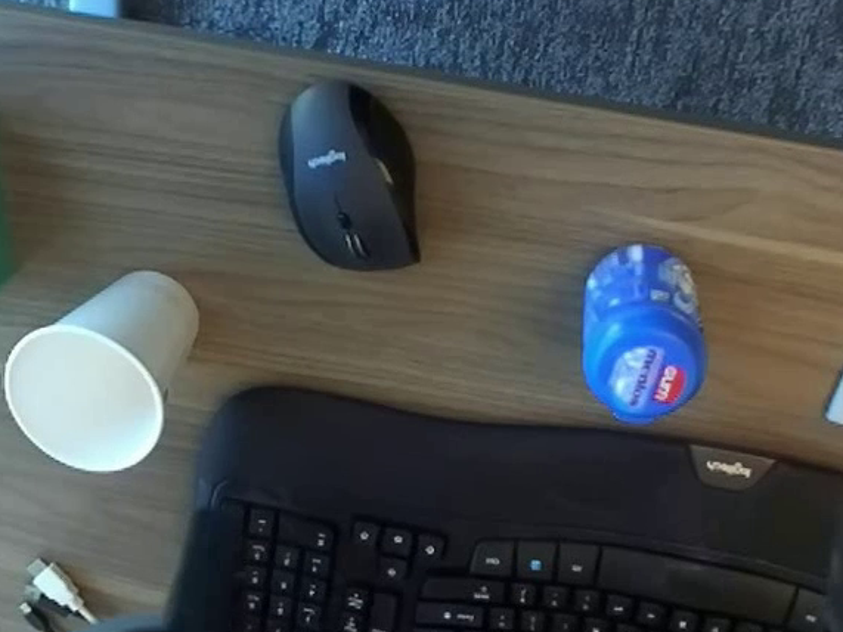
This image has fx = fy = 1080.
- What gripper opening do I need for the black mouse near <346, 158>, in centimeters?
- 6.7 cm wide.
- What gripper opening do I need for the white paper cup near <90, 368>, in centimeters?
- 11.1 cm wide.
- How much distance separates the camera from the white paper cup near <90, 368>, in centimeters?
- I'd say 61.5 cm.
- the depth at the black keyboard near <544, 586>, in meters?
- Close to 0.632 m.
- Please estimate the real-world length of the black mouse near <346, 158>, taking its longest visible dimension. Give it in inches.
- Roughly 3.7 in.
